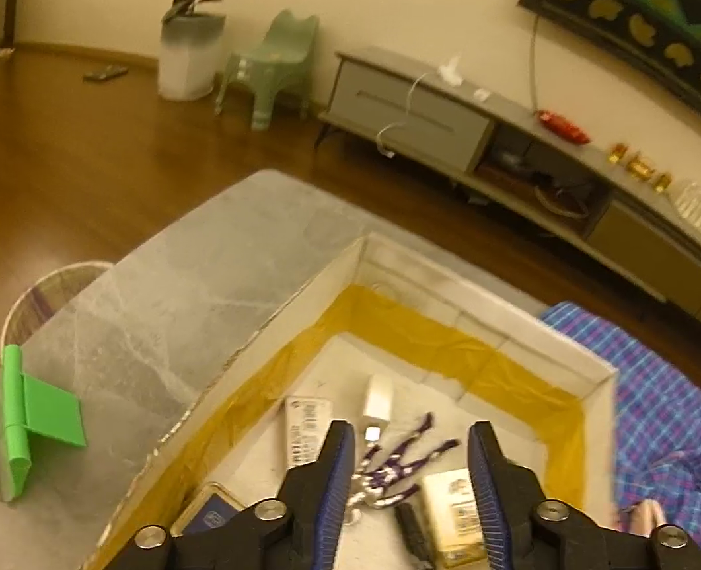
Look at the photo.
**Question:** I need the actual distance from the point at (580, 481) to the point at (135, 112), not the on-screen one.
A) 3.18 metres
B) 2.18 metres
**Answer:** B)

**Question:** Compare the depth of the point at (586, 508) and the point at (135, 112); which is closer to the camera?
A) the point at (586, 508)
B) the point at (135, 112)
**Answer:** A)

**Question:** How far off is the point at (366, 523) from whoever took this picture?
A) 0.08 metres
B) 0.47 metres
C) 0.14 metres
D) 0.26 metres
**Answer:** D)

